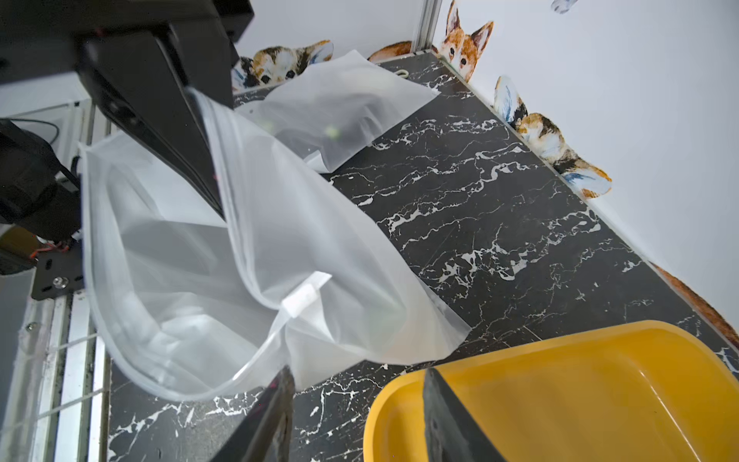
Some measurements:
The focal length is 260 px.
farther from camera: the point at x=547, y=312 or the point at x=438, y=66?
The point at x=438, y=66.

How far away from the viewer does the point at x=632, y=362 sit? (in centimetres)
30.1cm.

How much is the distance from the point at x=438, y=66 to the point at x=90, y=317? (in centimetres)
76.9cm.

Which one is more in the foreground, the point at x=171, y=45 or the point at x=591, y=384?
The point at x=171, y=45.

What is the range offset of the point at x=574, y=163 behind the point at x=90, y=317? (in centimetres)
13.8cm.

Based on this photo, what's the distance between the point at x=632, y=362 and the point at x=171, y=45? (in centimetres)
48.3cm.

